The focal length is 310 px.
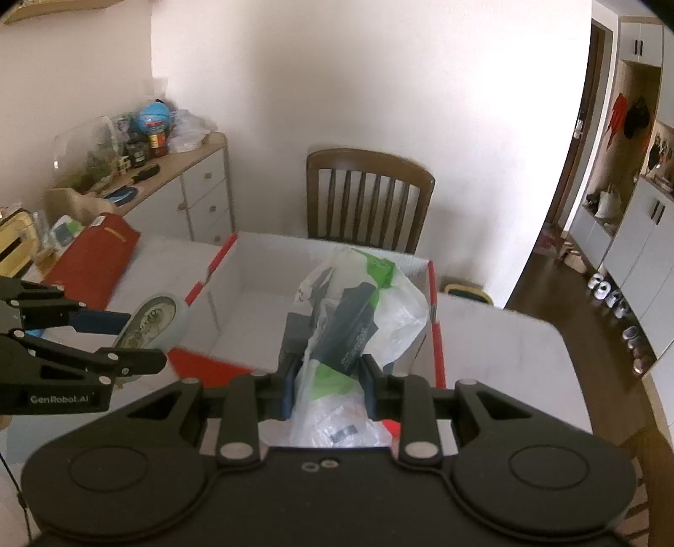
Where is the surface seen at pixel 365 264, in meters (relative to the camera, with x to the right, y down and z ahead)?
(0.015, -0.010, 0.135)

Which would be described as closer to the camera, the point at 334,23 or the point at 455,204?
the point at 334,23

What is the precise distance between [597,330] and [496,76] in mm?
1755

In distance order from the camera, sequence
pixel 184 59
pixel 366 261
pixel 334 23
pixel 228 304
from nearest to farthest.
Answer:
pixel 366 261, pixel 228 304, pixel 334 23, pixel 184 59

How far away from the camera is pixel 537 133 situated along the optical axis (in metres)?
0.807

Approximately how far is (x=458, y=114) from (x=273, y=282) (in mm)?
848

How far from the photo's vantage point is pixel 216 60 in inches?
33.73

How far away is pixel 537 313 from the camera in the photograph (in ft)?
5.292

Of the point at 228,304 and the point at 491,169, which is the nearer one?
the point at 228,304

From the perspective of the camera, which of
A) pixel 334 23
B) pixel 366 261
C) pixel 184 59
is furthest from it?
pixel 184 59

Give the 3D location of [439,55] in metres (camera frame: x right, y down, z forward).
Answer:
(0.341, -0.727, 0.740)

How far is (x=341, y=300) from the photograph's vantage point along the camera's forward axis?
0.414 feet

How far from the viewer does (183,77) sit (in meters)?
0.907

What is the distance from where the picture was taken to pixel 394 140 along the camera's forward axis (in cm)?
96.9

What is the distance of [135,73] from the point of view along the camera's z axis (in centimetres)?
80.3

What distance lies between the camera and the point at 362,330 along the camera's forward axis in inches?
4.83

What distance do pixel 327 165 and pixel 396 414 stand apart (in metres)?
1.046

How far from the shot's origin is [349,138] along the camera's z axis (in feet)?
3.270

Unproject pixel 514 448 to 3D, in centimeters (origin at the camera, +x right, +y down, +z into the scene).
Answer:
(3.8, 3.4, 5.1)

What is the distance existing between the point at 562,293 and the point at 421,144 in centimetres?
163.4

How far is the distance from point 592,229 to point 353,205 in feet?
7.324

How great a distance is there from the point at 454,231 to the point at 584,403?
901 mm

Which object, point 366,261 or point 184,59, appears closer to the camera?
point 366,261
